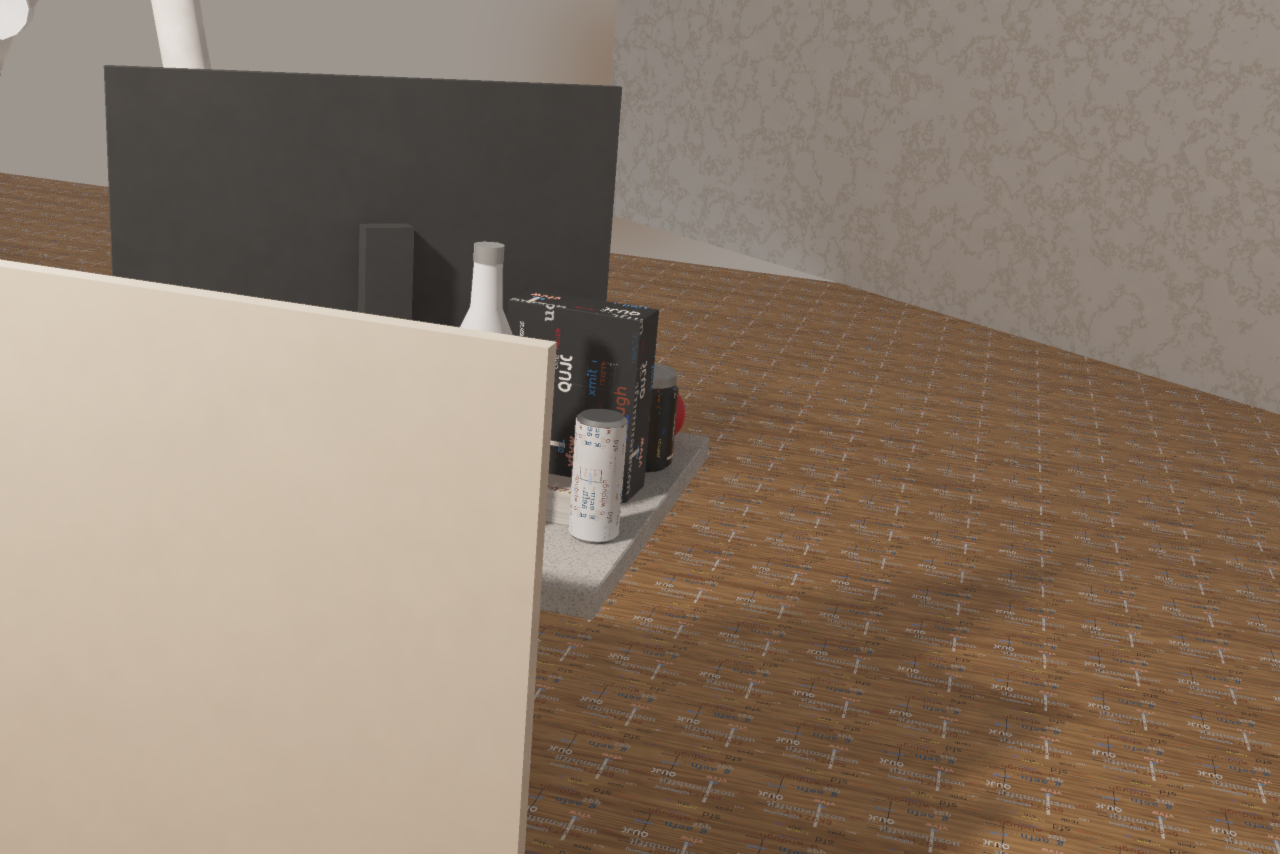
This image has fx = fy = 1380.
camera-to-can located at (597,476) distance (feet): 4.6
the can located at (597,476) to the monitor located at (359,186) straight line (feet): 1.4
farther one between the monitor located at (359,186) and point (681,567): point (681,567)
extra depth of point (1067,665) over point (135,800) (feet): 4.7
lens-to-point (343,750) distance (feet): 3.9
point (596,477) depth (feet): 4.6
